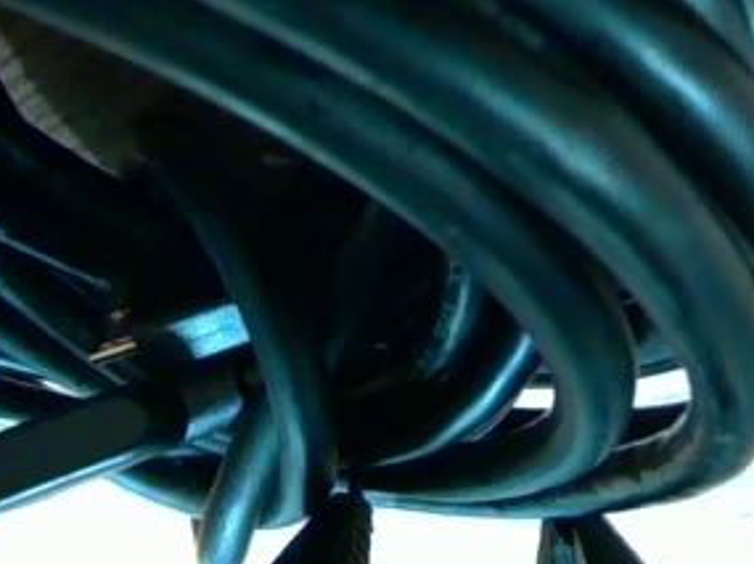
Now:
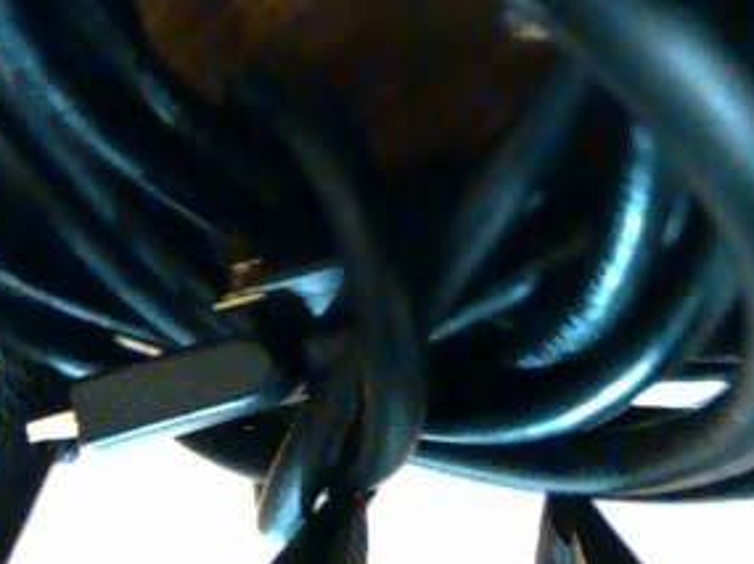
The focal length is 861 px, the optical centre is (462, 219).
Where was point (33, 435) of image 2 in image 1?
moved
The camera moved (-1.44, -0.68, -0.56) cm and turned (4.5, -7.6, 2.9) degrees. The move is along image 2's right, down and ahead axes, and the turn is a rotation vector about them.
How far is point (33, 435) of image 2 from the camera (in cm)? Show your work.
Same point in image 1: it moved, so can't triangulate
Depth by eye: about 9.8 cm
